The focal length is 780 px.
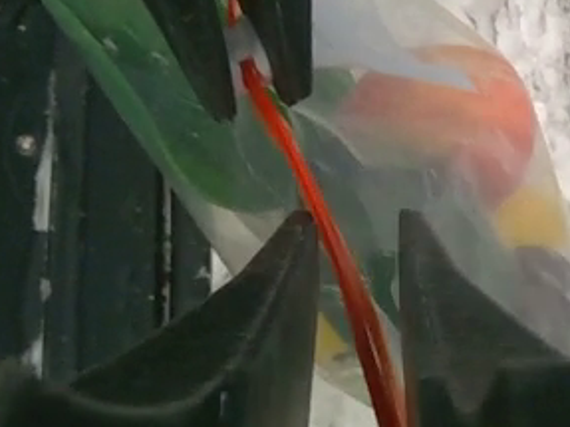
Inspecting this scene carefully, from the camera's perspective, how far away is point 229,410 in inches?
2.42

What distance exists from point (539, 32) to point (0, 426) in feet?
1.290

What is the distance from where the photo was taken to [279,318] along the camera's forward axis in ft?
0.322

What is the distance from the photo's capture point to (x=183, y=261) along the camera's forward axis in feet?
1.399

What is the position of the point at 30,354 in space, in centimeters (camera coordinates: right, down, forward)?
(-13.1, 7.2, 43.9)

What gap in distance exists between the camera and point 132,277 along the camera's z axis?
432 mm

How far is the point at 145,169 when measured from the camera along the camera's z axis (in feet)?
1.440

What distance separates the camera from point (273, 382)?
81 mm

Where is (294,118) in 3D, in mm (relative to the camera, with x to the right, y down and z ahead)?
(2, -21, 171)

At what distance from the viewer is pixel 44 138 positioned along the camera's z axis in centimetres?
45.5

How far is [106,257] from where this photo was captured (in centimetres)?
43.6

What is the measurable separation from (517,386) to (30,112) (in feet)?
1.501

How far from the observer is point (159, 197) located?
0.436 metres

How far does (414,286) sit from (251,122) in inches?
3.12

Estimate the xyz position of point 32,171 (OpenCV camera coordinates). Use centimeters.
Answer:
(-13.8, -2.4, 45.4)

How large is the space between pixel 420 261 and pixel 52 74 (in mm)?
389

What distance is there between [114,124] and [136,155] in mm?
23
